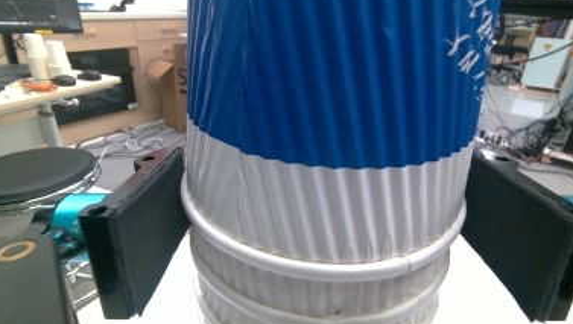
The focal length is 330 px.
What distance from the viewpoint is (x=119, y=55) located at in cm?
238.7

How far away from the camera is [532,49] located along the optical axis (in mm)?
4317

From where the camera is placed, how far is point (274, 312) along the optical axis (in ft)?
0.212

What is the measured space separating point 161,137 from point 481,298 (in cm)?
238.3

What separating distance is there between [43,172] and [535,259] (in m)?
1.093

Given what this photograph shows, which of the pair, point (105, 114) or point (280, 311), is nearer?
point (280, 311)

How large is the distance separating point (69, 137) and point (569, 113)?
11.677 ft

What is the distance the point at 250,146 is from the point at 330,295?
32 millimetres

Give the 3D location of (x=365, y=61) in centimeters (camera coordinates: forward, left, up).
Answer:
(4.8, -1.1, 1.5)

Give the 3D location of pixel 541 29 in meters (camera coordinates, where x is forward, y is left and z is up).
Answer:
(4.487, -3.546, 1.835)

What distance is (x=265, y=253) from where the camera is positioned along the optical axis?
2.40 inches

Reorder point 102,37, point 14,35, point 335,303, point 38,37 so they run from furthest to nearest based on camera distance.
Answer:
point 102,37 → point 14,35 → point 38,37 → point 335,303

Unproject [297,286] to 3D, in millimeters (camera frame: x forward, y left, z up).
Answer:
(62, -2, -23)

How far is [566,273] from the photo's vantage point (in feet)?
0.215

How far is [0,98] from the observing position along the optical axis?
3.595ft

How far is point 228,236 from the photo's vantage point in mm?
64

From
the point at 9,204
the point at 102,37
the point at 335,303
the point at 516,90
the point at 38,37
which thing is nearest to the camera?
the point at 335,303

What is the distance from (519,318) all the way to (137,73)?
8.869 ft

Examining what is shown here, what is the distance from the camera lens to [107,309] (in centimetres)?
6.8

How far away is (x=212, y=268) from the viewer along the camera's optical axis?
0.072 m

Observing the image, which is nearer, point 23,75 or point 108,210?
point 108,210

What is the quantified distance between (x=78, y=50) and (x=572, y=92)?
3.491 meters
